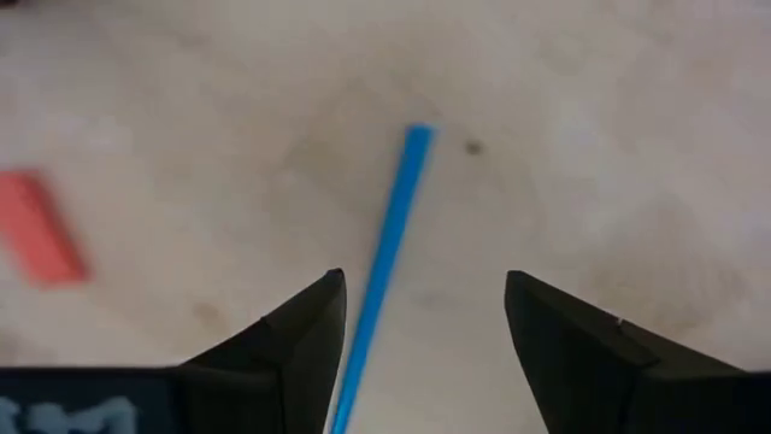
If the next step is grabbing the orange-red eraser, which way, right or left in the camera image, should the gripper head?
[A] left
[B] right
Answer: [A]
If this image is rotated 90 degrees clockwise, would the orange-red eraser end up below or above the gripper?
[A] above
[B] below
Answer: [A]
